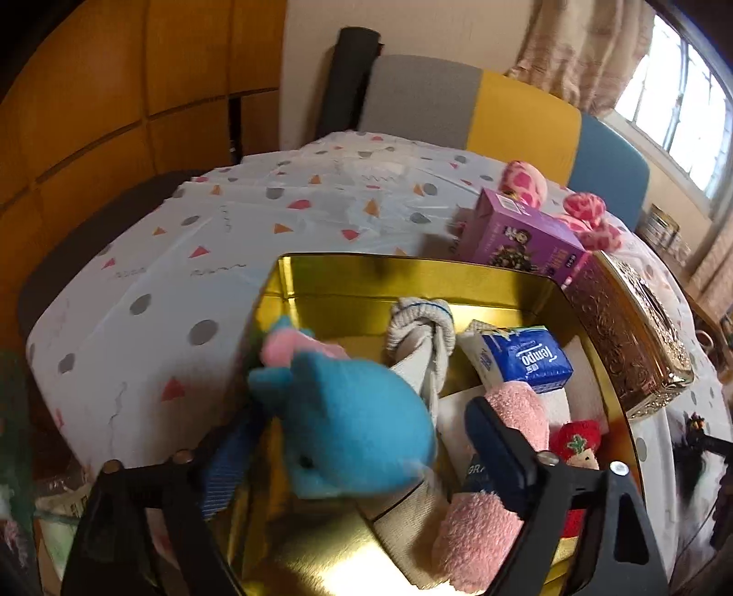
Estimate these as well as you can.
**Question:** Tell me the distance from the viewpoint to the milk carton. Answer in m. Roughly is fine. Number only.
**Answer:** No milk carton in view.

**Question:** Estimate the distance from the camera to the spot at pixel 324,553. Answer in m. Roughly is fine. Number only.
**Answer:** 0.12

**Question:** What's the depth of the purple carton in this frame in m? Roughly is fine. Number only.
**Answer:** 0.22

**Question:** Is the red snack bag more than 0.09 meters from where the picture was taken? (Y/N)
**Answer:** Red snack bag not visible.

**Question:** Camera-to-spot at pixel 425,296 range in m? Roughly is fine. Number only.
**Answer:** 0.26

